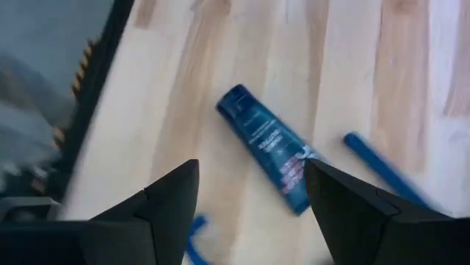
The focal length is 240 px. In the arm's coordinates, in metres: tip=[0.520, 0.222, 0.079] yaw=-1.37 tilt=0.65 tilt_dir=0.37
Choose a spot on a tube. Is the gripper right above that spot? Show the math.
Tube: pixel (269, 147)
Going straight down, the gripper lands at: (260, 184)
Error right in the picture ~ 0.007 m
Error up in the picture ~ 0.026 m
Picture right, in the arm's axes = (cos(yaw), sin(yaw)) = (cos(-1.37), sin(-1.37)) = (0.199, -0.980)
Picture up, in the arm's axes = (-sin(yaw), cos(yaw)) = (0.980, 0.199)
Move = error right * picture right + error up * picture up = 0.007 * (0.199, -0.980) + 0.026 * (0.980, 0.199) = (0.027, -0.002) m
New position = tip + move = (0.520, 0.222) + (0.027, -0.002) = (0.547, 0.220) m
Length of the move = sqrt(0.027**2 + (-0.002)**2) = 0.027 m
Lined up (within 0.02 m)? 0.027 >= 0.02, so no
